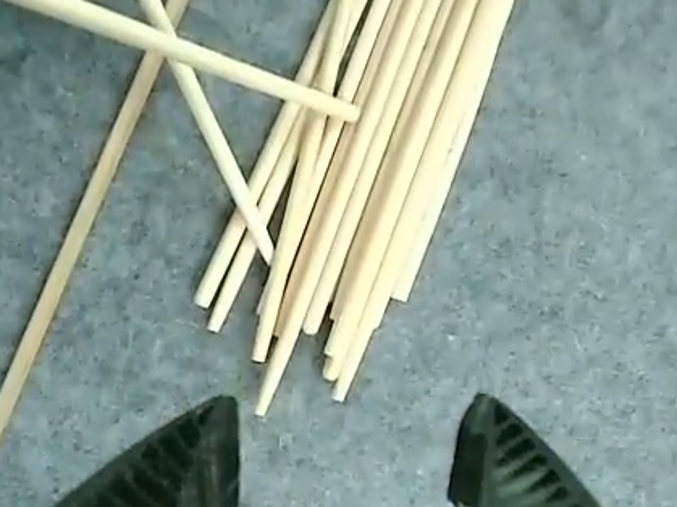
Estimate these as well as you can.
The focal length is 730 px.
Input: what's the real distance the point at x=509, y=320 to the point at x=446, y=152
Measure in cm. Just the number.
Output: 6.4
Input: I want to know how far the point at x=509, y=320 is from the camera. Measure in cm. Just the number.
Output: 25.7
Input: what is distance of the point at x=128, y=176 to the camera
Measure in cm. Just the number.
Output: 22.4
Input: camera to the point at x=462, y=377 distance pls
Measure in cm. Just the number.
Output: 25.4
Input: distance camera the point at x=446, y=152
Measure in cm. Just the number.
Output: 24.0
